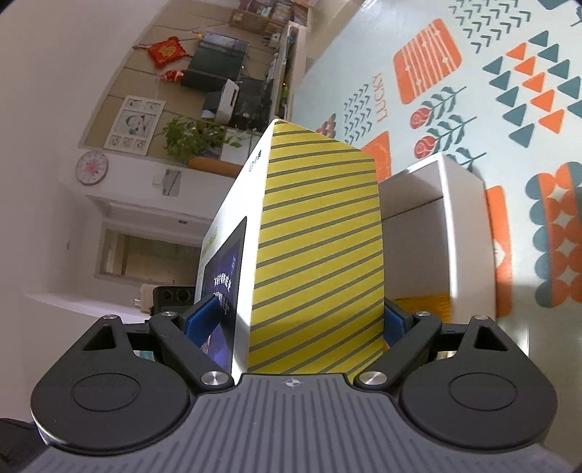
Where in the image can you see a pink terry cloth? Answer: Can't see any pink terry cloth.
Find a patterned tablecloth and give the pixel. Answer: (490, 91)
